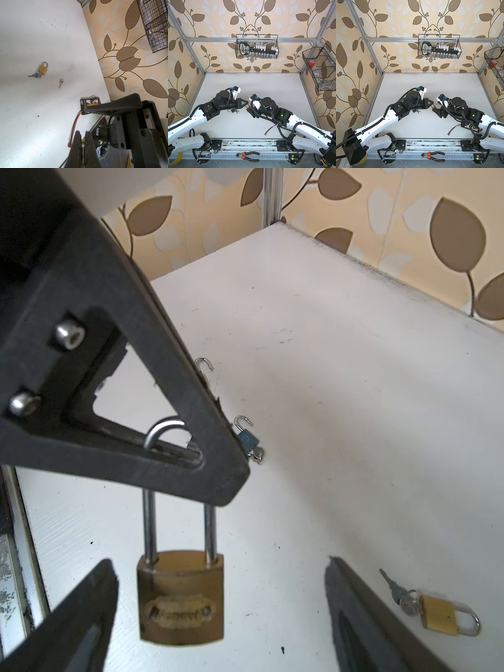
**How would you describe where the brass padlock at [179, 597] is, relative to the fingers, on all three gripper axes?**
1.3cm to the left, 0.6cm down, 0.4cm back.

